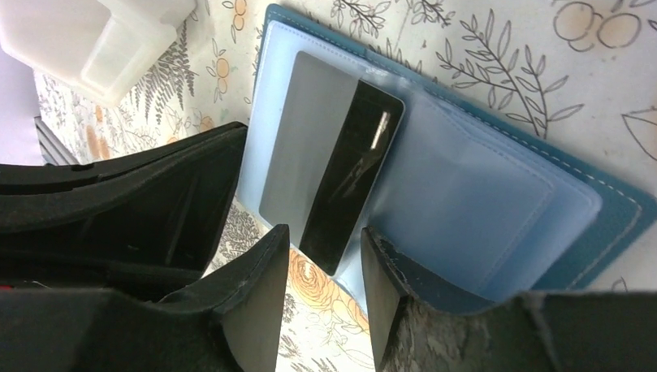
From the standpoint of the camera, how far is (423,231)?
0.124 metres

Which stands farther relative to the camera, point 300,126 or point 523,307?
point 300,126

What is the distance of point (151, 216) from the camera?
163 millimetres

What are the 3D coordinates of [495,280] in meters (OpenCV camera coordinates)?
(0.054, 0.030, 0.112)

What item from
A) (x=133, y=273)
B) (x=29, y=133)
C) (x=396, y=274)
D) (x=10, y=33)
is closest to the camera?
(x=396, y=274)

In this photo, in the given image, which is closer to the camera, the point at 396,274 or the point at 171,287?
the point at 396,274

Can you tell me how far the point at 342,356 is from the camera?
186mm

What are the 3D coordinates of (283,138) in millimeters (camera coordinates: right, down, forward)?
(-21, -22, 162)

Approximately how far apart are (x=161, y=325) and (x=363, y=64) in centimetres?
11.2

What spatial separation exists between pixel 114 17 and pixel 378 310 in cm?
18.7

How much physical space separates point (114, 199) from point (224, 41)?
10.6cm

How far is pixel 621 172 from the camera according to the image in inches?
3.66

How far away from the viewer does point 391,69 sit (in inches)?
5.09

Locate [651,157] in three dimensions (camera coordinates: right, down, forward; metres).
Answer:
(0.082, -0.007, 0.089)

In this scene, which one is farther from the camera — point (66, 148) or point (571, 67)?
point (66, 148)

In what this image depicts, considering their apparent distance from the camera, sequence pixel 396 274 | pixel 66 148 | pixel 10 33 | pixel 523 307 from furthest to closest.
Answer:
pixel 66 148
pixel 10 33
pixel 396 274
pixel 523 307

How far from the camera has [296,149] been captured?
0.157 meters

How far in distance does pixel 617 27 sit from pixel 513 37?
2.4 centimetres

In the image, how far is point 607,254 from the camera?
0.097 meters

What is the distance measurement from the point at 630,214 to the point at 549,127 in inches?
1.22

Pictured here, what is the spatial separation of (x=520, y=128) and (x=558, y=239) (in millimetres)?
34

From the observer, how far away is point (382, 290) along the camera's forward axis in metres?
0.095

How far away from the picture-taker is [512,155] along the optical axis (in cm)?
10.3
